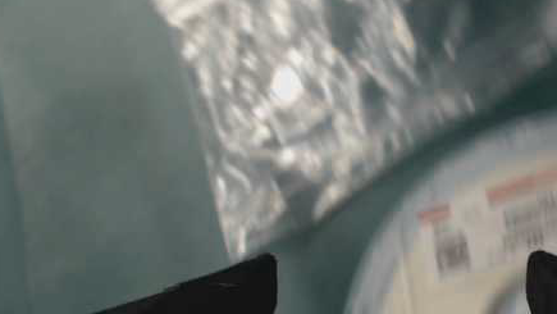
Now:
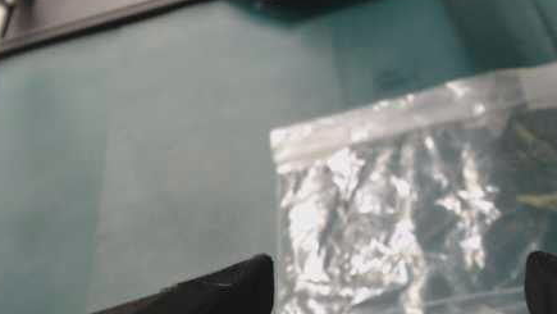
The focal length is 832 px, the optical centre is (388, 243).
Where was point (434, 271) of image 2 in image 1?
[362, 77]
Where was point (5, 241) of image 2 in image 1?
out of view
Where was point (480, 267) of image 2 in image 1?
[411, 55]
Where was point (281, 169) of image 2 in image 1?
[171, 20]
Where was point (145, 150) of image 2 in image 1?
[32, 52]
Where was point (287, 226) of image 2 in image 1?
[196, 83]
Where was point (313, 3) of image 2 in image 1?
out of view
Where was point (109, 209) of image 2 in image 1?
[16, 130]
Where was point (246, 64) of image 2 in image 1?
out of view
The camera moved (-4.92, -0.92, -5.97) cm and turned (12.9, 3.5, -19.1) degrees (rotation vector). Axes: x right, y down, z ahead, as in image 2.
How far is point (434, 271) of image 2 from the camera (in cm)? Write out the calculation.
Same point in image 1: (362, 77)
Lens distortion: small
With the camera's turn undone = (362, 77) rotated by (-12.9, -3.5, 19.1) degrees = (337, 255)
Shift in x = 337 − 434 = -97 px
Pixels from centre = 337 − 388 = -51 px
Depth = (focal length × move right − pixels from centre × move ahead) / shift = (832 × (-4.92) − (-51) × (-5.97)) / (-97) = (-4093.44 − 304.47) / (-97) = -4397.91 / (-97) = 45.3 cm
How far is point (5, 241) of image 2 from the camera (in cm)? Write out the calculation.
Same point in image 1: out of view, so can't triangulate
Depth by eye ≈ 54.8 cm
